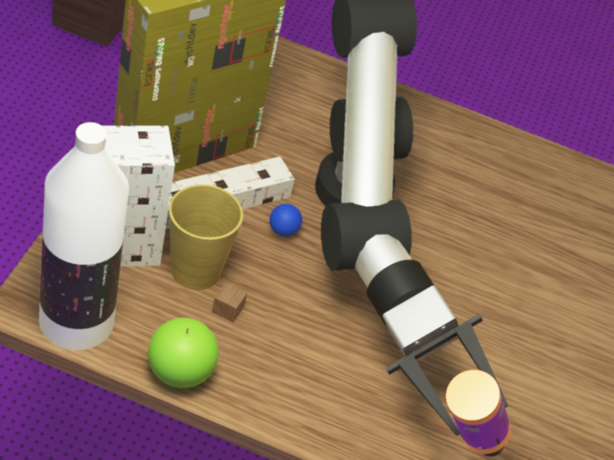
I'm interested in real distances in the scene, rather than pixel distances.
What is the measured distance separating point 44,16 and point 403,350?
6.036ft

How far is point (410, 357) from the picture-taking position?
147.5 centimetres

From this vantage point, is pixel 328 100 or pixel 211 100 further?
pixel 328 100

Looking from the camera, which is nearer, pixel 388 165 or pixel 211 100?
pixel 388 165

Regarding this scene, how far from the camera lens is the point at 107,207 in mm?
1387

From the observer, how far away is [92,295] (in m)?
1.48

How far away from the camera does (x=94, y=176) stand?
136.8 centimetres

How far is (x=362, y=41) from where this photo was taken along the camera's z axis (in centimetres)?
164.2

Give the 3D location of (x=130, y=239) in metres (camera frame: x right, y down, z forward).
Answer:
(-0.214, 0.012, 1.610)

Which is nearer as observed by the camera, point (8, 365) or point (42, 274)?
point (42, 274)

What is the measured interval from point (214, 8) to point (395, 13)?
230mm

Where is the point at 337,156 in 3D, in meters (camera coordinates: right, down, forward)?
(0.039, -0.096, 1.717)

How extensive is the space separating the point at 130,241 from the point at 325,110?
16.51 inches

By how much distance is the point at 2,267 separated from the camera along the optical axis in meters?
2.55

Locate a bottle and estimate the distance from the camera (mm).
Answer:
(479, 412), 1359 mm

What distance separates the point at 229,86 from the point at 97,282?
1.183 feet

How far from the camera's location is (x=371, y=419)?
1.56 meters

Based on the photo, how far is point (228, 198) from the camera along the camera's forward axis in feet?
5.28
